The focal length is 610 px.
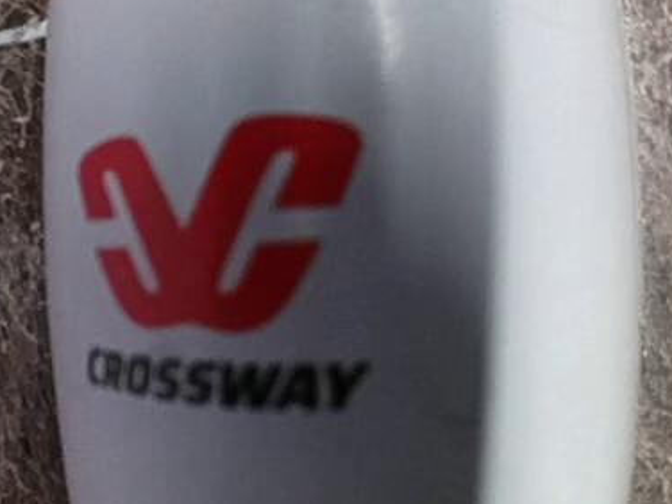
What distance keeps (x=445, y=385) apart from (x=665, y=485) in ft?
0.272

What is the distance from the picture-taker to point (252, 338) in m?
0.048

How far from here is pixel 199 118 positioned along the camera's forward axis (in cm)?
4.8

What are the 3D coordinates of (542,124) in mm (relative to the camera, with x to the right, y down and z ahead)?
(18, -11, 50)

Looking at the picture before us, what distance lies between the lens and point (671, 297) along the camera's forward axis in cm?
9.9

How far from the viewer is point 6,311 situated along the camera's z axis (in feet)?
0.390

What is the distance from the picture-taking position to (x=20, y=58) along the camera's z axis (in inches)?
4.63

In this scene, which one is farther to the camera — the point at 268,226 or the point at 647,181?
the point at 647,181

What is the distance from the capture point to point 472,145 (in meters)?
0.048

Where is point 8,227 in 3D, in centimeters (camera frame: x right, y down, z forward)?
(-7.0, -0.5, 11.9)

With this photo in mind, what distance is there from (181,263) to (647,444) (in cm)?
9.4

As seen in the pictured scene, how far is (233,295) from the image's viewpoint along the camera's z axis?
4.8 centimetres

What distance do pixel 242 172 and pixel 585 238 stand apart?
0.100ft

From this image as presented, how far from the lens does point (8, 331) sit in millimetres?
119

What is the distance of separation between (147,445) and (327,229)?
0.081 feet

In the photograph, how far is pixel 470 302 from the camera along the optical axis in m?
0.048

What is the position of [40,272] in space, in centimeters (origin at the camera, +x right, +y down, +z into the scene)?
(-6.1, 0.4, 11.8)

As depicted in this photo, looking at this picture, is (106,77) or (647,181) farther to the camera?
(647,181)

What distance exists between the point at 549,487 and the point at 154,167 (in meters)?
0.044

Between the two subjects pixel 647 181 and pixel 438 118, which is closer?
pixel 438 118
